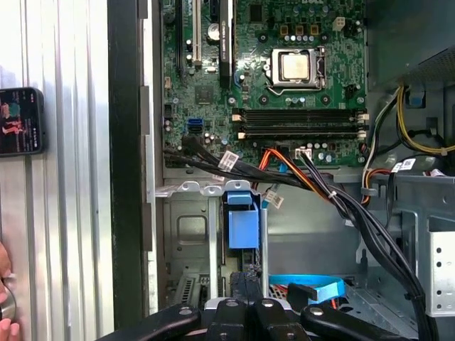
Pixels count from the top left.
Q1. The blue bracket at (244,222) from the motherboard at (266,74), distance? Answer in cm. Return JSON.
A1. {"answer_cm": 20.8}

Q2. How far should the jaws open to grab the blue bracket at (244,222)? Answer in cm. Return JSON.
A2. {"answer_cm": 2.1}

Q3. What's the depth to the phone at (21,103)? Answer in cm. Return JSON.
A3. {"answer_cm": 33.0}

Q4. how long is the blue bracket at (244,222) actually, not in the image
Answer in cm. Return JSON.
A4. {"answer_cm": 4.0}

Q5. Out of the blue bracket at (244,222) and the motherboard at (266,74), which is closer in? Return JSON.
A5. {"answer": "blue bracket"}

